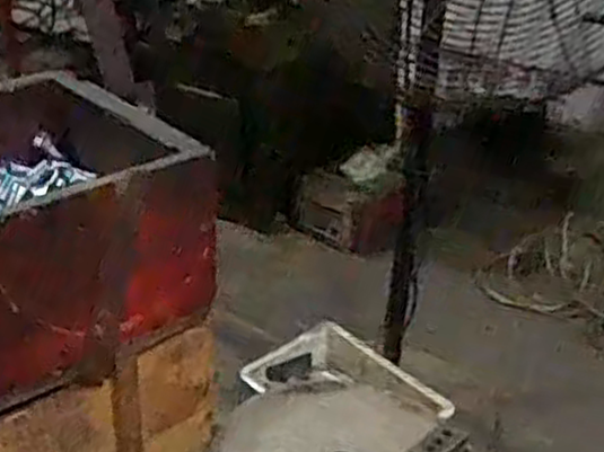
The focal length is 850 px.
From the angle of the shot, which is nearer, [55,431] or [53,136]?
[55,431]

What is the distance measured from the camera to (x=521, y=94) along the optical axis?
282.6 centimetres

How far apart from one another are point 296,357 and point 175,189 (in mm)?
327

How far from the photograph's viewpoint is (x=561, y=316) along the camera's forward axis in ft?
7.803

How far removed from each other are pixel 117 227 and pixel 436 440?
27.2 cm

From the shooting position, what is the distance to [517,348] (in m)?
2.234

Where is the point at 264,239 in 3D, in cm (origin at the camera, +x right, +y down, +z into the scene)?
(-11.8, 4.3, 261.4)

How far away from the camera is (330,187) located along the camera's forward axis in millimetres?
2750

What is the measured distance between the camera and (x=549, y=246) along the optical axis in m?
2.486

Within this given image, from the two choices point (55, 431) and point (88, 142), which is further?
point (88, 142)

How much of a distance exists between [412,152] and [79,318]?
84.35 inches

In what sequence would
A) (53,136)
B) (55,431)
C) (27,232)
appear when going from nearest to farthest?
1. (27,232)
2. (55,431)
3. (53,136)

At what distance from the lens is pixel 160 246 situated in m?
0.631

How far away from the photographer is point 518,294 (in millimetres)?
2452

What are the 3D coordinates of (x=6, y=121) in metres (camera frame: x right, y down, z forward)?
(-0.273, -0.097, 0.765)

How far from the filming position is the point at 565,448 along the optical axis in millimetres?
1937

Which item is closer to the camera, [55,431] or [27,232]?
[27,232]

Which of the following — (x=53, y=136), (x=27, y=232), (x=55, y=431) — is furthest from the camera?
(x=53, y=136)

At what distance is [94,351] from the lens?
24.81 inches

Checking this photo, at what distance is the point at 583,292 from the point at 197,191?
6.445 ft

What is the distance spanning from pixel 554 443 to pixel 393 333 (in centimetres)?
43.6

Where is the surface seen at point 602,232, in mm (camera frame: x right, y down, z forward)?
(809, 24, 2464)

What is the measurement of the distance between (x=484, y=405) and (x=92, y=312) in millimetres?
1548
